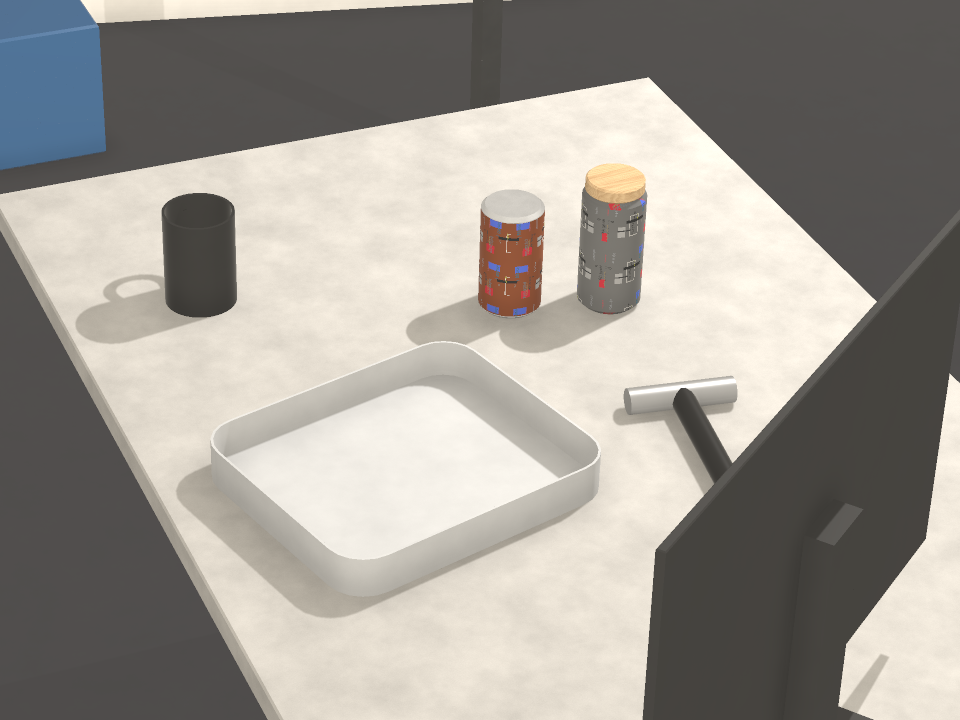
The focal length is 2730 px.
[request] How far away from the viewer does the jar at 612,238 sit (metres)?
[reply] 2.80 m
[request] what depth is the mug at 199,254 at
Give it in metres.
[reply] 2.79 m
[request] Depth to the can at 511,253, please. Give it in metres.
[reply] 2.80 m
